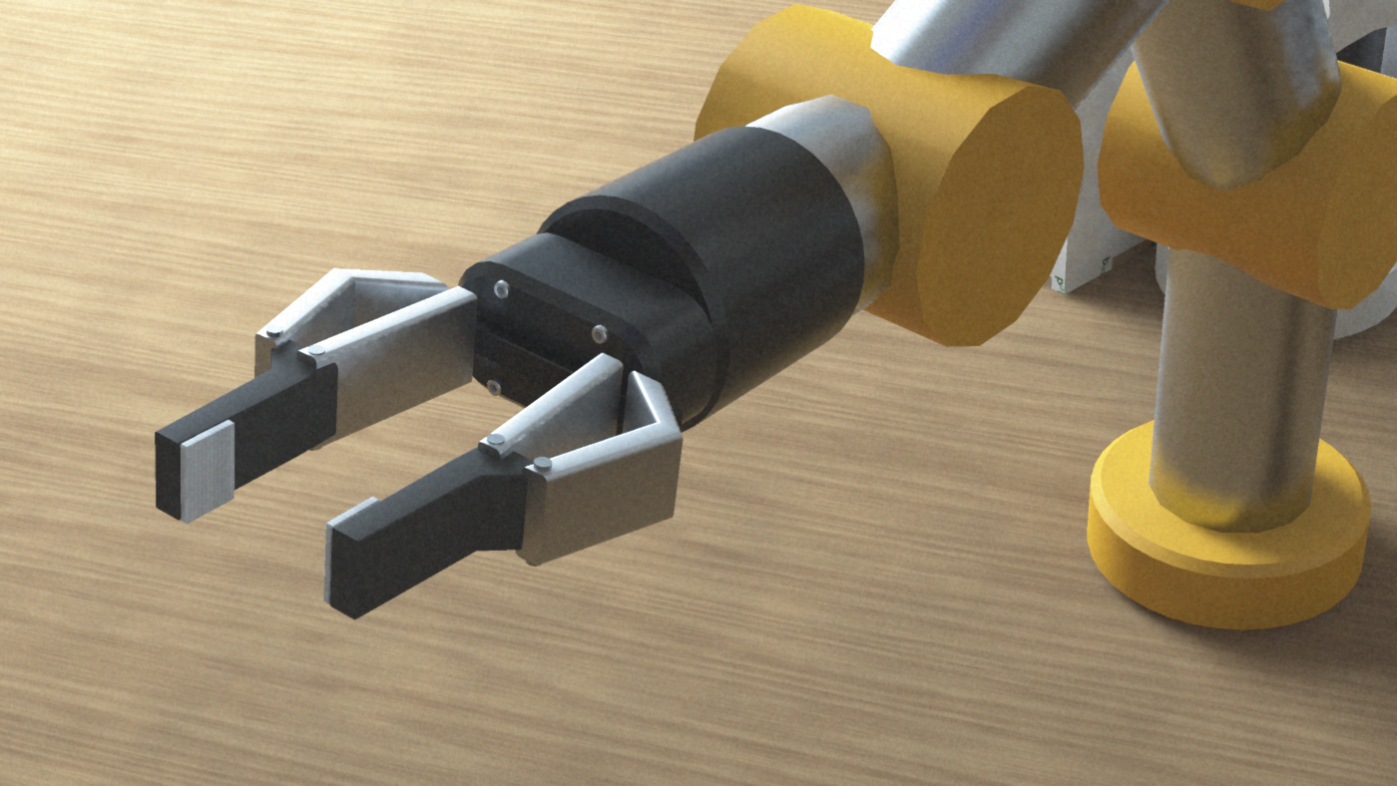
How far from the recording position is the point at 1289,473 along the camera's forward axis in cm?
92.9

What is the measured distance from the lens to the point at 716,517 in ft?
3.351

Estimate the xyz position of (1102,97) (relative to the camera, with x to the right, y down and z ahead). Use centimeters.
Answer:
(19.6, -14.4, 111.1)

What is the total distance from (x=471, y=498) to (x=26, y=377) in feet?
2.122

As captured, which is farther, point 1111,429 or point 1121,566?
point 1111,429

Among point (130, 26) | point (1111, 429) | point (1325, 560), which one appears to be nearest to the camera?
point (1325, 560)

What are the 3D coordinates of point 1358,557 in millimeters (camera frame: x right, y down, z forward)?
(274, 68, 950)

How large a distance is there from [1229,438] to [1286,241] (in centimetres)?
10.8

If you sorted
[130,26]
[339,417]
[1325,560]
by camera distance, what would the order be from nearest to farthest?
[339,417], [1325,560], [130,26]

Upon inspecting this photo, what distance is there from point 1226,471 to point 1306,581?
56 millimetres

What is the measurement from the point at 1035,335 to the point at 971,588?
20.0 cm

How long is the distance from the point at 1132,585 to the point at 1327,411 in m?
0.177

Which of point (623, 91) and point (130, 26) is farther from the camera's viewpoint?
point (130, 26)

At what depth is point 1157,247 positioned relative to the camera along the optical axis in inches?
45.83

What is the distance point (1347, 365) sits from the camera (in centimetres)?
110.0

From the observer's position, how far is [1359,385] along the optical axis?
42.75 inches

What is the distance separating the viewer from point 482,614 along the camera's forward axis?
3.189ft

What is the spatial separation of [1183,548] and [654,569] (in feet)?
0.740

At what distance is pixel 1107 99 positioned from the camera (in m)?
1.114

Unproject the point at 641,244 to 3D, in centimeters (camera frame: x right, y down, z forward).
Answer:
(-1.6, -4.1, 63.5)

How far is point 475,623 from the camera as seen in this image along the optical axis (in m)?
0.967

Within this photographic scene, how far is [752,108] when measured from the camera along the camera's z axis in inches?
29.12
